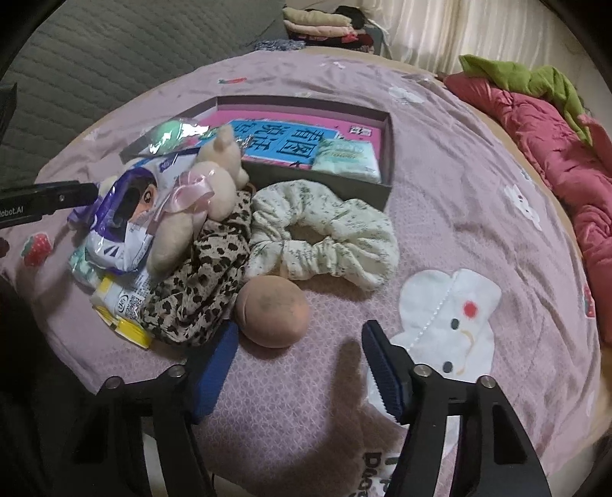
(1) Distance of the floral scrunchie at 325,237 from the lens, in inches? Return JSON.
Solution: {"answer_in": 6.1}
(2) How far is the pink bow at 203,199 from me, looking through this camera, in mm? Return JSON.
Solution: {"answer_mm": 110}
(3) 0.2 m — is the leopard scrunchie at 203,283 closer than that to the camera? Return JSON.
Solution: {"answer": true}
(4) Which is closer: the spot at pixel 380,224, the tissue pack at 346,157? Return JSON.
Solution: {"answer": "spot at pixel 380,224"}
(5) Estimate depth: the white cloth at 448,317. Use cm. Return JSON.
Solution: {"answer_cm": 13.5}
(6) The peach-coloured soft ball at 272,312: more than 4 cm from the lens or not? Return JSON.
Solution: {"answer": true}
